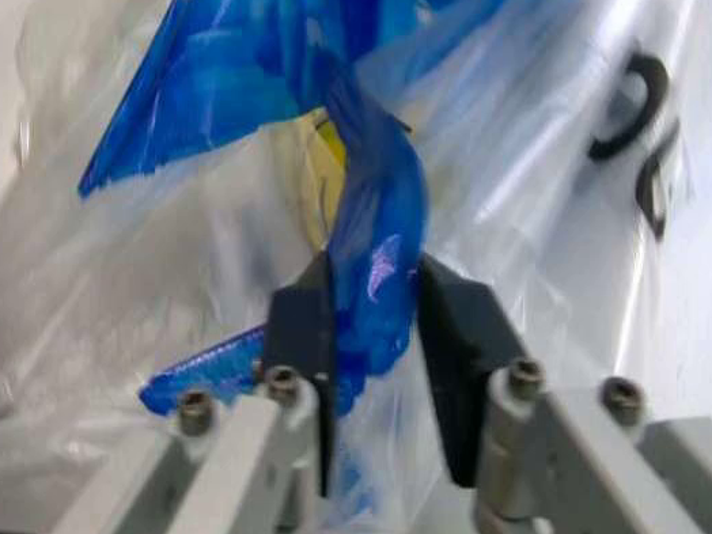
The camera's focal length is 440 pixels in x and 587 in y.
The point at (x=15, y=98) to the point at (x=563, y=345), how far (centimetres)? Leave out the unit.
46.0
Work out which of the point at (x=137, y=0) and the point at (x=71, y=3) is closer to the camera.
point at (x=137, y=0)
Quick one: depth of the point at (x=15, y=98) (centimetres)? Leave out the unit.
37.6
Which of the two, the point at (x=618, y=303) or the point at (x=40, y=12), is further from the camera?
point at (x=40, y=12)
